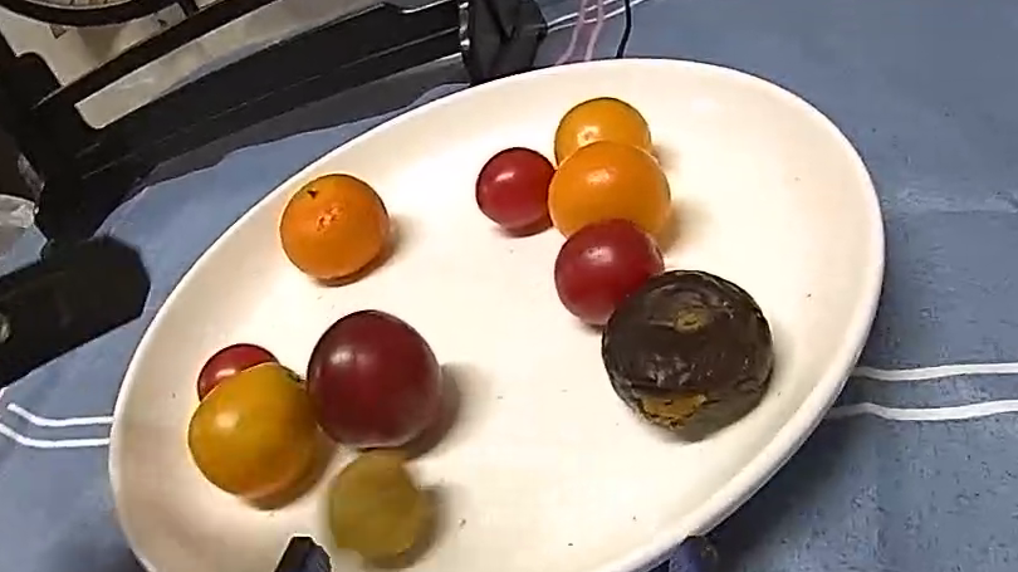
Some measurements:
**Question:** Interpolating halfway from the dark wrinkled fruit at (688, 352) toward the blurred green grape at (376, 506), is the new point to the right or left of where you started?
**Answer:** left

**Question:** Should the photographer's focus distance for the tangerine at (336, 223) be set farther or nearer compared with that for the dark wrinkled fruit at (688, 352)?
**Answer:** farther

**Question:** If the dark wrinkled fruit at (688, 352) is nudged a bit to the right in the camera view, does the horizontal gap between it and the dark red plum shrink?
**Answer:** no

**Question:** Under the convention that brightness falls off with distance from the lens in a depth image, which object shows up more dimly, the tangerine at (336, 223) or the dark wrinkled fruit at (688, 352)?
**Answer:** the tangerine

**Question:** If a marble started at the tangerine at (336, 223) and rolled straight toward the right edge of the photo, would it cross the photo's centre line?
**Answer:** yes

